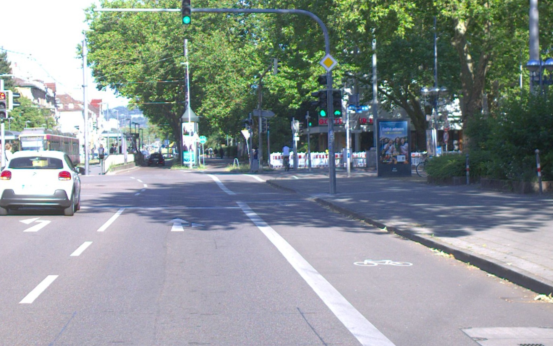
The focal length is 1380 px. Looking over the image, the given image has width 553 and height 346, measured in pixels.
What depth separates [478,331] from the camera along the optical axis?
12408mm

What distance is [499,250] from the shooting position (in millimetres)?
20264

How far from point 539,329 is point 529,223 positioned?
13.3 meters

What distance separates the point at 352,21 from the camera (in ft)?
181

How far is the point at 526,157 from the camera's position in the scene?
36.4 meters

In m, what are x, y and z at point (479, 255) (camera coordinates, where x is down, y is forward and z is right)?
(1.16, 19.59, 2.88)

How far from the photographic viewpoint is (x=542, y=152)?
3619 cm

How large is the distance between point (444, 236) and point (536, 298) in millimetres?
8526

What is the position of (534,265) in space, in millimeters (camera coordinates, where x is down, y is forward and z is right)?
(1172, 17575, 3282)

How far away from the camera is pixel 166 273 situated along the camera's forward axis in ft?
59.1

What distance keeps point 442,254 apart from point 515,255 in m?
2.26

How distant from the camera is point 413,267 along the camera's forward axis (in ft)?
62.7

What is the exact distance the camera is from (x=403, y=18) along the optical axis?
6004 centimetres

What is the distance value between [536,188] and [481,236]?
1252 cm

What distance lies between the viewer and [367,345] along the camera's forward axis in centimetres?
1144

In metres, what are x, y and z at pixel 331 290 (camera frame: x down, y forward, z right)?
(1.36, 16.04, 0.64)

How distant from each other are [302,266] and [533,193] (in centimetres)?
1744

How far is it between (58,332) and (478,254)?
354 inches
